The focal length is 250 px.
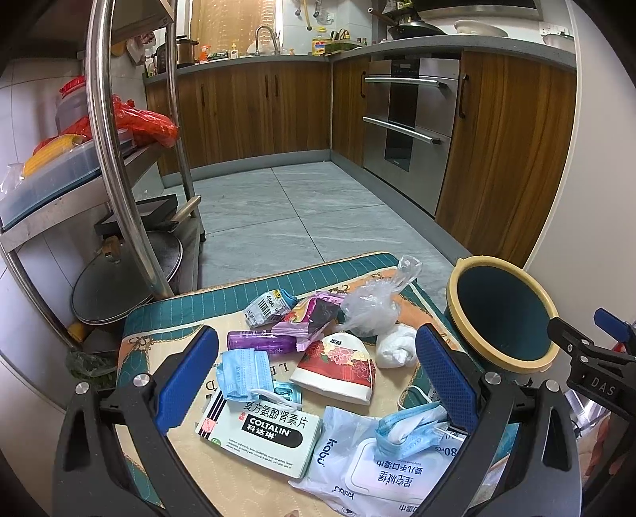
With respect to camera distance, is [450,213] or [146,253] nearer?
[146,253]

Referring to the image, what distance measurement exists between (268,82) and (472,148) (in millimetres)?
1263

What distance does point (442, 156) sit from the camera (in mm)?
711

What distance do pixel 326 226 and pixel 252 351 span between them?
0.765 metres

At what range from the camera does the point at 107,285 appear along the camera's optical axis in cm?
39.1

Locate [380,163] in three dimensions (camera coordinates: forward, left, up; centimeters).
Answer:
(110.6, -31.7, 47.6)

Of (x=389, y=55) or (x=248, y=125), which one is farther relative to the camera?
(x=248, y=125)

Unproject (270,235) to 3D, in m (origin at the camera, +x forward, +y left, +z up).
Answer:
(0.940, 0.177, 0.099)

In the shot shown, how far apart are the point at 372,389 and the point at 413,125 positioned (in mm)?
928

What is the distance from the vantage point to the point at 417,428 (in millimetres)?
172

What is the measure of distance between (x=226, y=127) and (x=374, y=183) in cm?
98.7

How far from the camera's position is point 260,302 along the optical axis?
335 mm

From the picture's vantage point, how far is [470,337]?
0.916ft

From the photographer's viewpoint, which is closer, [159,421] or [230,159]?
[159,421]

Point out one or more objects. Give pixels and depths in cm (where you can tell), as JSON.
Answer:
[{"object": "quilted cushion", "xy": [167, 318], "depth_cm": 33.0}, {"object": "medicine box", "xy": [260, 436], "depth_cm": 19.3}, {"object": "clear plastic bag", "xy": [374, 304]}, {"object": "crushed paper cup", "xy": [336, 368], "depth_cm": 26.1}, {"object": "wipes packet", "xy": [358, 473]}]

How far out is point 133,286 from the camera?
1.287 ft

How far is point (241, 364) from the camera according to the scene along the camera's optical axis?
10.00 inches

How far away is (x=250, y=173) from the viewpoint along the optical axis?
60.06 inches
